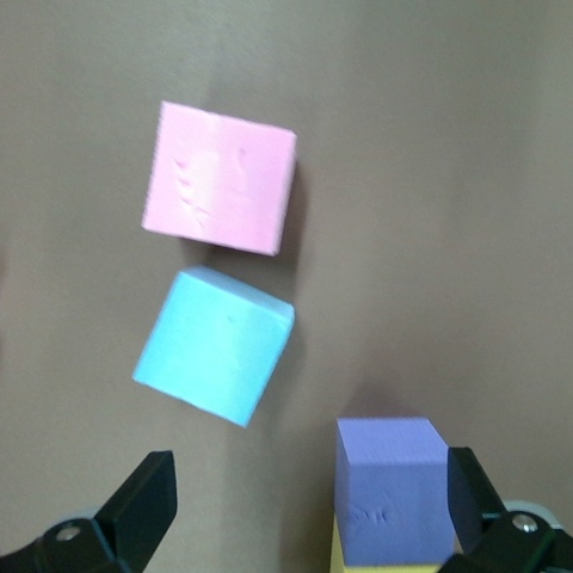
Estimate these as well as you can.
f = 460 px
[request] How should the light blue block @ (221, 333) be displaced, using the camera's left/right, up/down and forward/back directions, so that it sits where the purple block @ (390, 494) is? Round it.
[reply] Right by 3 inches, down by 3 inches, forward by 0 inches.
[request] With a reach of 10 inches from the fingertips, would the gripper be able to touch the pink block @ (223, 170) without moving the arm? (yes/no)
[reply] Yes.
